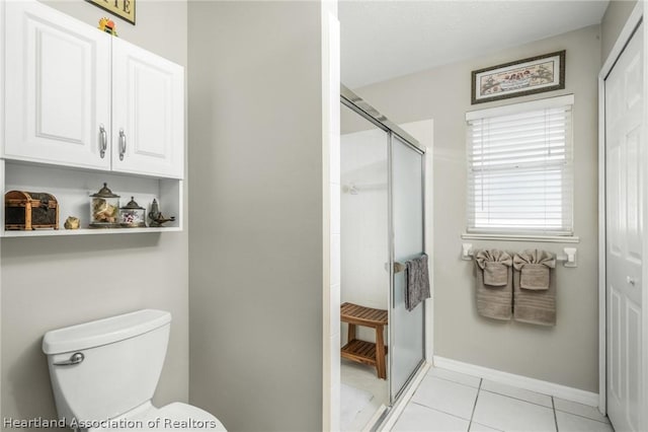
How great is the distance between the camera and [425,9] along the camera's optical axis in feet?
6.36

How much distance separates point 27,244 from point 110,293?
1.14 ft

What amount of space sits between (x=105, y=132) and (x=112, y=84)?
182mm

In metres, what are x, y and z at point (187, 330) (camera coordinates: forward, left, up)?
(1.64, 0.70, -0.59)

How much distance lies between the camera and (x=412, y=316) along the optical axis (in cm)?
242

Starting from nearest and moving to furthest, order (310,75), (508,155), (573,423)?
1. (310,75)
2. (573,423)
3. (508,155)

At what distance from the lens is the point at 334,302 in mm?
1242

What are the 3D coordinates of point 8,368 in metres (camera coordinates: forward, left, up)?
(1.08, 1.08, -0.52)

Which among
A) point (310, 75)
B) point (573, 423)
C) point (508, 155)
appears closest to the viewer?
point (310, 75)

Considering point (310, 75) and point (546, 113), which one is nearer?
point (310, 75)

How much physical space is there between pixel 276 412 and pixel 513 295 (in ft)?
6.24

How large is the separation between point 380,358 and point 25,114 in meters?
1.95

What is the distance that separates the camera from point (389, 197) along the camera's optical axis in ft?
6.73

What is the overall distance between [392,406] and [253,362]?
1.14m

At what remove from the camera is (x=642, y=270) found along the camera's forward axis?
4.53 ft

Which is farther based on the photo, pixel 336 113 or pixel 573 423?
pixel 573 423

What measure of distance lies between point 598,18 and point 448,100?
1.00 meters

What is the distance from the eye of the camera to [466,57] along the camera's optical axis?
2510 millimetres

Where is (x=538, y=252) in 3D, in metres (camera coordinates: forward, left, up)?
(2.26, -1.52, -0.26)

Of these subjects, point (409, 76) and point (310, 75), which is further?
point (409, 76)

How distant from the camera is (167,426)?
46.9 inches

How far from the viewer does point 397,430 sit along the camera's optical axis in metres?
1.88

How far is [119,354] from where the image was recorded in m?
1.18
